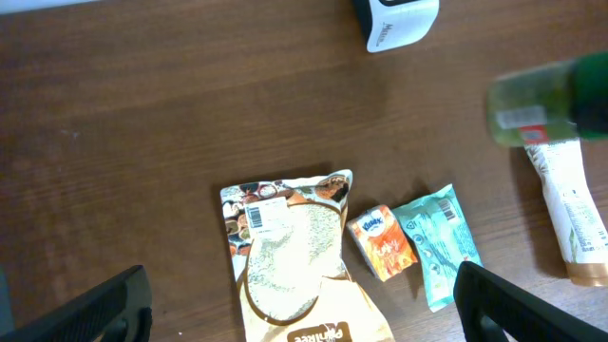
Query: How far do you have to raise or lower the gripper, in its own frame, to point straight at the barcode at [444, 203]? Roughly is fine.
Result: Down: 5 in.
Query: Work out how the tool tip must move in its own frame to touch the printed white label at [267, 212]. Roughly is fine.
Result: Left: 2 in, then down: 5 in, then forward: 9 in.
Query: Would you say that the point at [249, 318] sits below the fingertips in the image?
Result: Yes.
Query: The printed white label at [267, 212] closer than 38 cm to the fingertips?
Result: Yes
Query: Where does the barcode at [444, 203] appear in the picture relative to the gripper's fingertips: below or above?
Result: Above.
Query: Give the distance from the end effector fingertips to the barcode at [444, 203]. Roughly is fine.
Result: Approximately 12 in.
